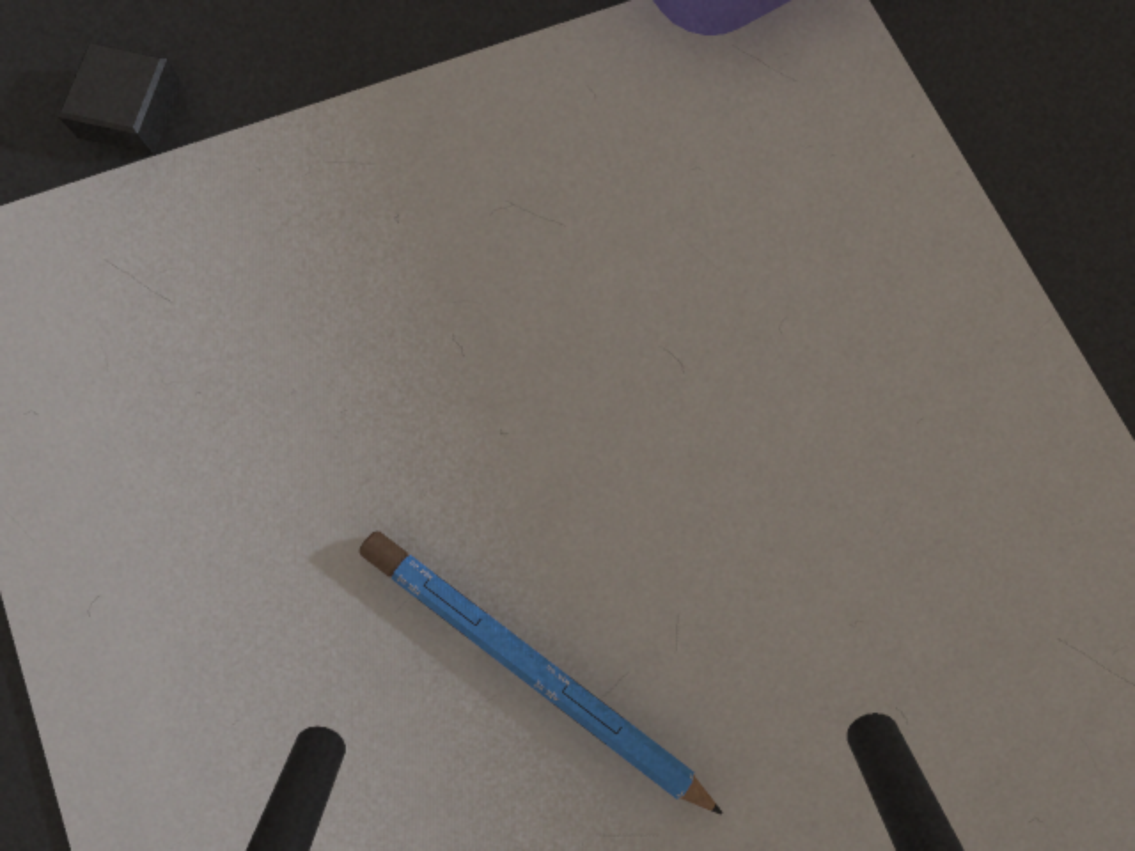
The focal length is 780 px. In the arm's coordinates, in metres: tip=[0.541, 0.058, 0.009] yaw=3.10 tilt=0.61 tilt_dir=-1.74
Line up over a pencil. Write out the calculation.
Pencil: at (536, 671)
Where the gripper would land if it went straight down: (570, 696)
Gap right in the picture ≈ -0.010 m
Gap up in the picture ≈ 0.007 m
Picture right, in the arm's axes = (cos(yaw), sin(yaw)) = (cos(3.10), sin(3.10)) = (-0.999, 0.042)
Picture up, in the arm's axes = (-sin(yaw), cos(yaw)) = (-0.042, -0.999)
Move = gap right × picture right + gap up × picture up = -0.010 × (-0.999, 0.042) + 0.007 × (-0.042, -0.999) = (0.010, -0.007) m
Goal = tip + move = (0.541, 0.058) + (0.010, -0.007) = (0.551, 0.051) m
Length of the move = √(0.010² + (-0.007)²) = 0.012 m
Lined up already (within 0.02 m)? 0.012 < 0.02, so yes
